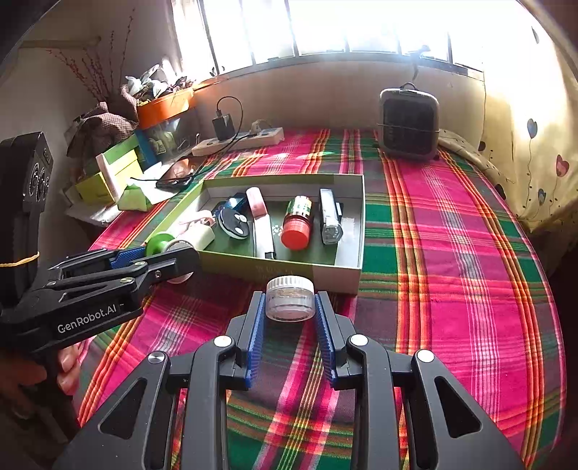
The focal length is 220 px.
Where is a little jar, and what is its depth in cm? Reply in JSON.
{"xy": [289, 300], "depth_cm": 11.0}
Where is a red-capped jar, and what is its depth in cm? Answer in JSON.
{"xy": [298, 221], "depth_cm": 21.7}
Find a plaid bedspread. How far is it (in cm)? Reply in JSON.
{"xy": [454, 281], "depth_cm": 16.5}
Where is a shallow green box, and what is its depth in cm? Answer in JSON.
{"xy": [334, 266], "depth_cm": 16.2}
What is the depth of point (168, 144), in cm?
59.9
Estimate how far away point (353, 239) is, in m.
0.227
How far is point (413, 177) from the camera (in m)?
0.306
